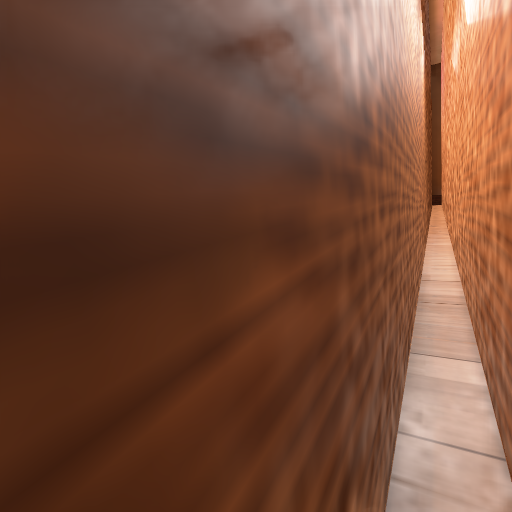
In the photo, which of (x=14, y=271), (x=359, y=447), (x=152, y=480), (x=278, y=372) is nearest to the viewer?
(x=14, y=271)

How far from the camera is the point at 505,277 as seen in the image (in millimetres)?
611

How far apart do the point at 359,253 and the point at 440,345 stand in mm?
911

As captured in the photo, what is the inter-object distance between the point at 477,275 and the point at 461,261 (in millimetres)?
762

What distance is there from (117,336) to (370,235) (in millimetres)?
408

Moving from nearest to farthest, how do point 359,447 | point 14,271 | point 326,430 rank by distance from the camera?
point 14,271
point 326,430
point 359,447

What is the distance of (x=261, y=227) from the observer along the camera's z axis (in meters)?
0.166

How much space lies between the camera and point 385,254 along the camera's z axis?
0.568 meters

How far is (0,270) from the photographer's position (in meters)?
0.066

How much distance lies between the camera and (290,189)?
0.652ft

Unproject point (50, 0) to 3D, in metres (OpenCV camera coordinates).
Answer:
(-0.051, -0.063, 0.075)

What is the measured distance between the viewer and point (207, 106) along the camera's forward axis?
127mm

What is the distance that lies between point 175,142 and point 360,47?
391 millimetres

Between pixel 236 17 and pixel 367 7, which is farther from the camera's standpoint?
pixel 367 7

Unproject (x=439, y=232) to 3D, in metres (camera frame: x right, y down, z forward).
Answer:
(2.066, -0.265, 3.443)

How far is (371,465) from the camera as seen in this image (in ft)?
1.428

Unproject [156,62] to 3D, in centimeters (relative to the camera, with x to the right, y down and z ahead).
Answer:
(-3.4, -6.6, 10.4)

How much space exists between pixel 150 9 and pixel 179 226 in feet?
0.237

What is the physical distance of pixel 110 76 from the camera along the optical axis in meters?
0.089

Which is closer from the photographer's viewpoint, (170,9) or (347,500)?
(170,9)

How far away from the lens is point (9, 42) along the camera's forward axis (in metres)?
0.068

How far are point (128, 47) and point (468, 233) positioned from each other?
1.541m
